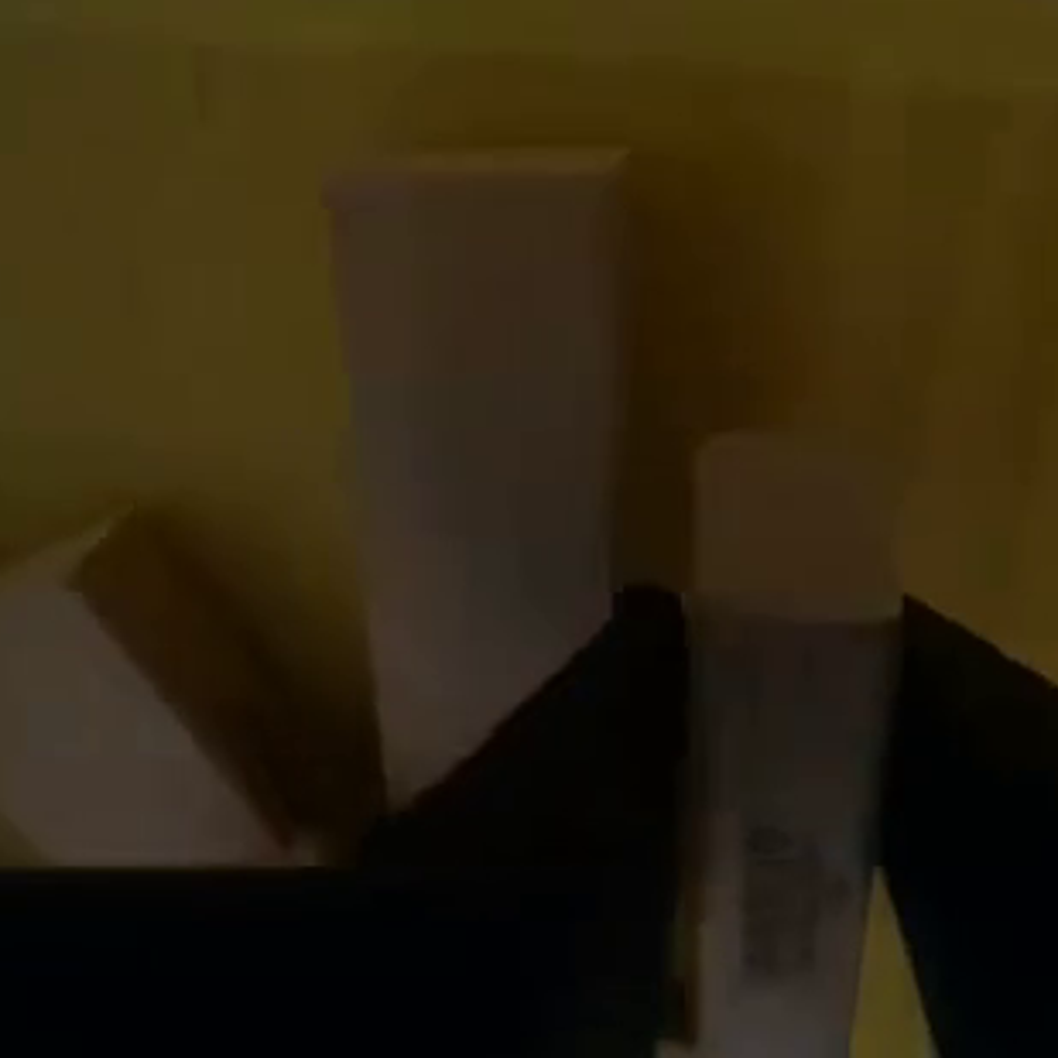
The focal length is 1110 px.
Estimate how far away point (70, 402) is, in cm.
11.5
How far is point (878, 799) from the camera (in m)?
0.091
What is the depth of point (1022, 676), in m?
0.084
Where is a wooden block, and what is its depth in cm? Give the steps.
Location: (474, 234)
Opposite edges: (359, 482), (612, 471)
Apparent size = sqrt((612 - 359)^2 + (482 - 471)^2) = 253 px
Real size: about 2.3 cm
Depth = focal length * real size / apparent size = 1110 * 2.3 / 253 = 10.1 cm
